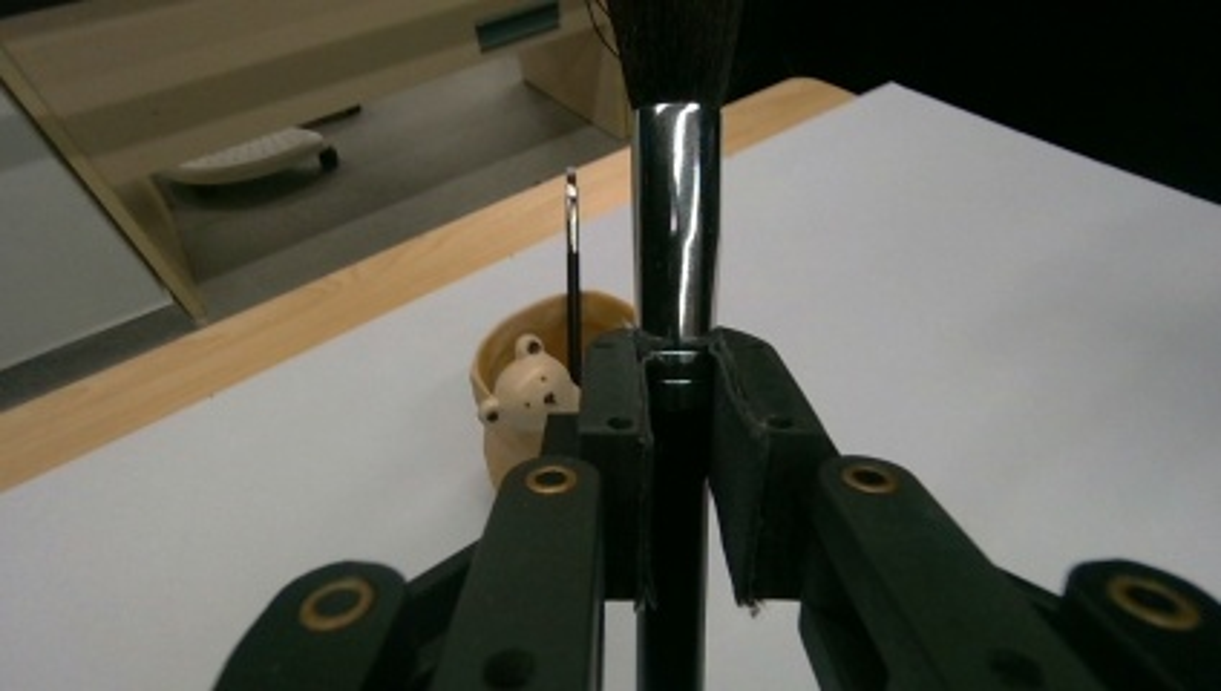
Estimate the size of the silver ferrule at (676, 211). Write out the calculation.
Physical span ≈ 3.2 cm
Edges: (676, 105), (676, 344)
Span in the image = 344 − 105 = 239 px
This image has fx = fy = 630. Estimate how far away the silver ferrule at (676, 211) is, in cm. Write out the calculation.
Depth = focal length × physical span ÷ span in the image = 630 × 3.2 ÷ 239 = 8.4 cm
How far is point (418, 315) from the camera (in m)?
0.40
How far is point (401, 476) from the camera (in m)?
0.31
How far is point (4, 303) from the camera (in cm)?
112.7
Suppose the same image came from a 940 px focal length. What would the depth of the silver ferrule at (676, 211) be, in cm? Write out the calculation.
Depth = focal length × physical span ÷ span in the image = 940 × 3.2 ÷ 239 = 12.6 cm
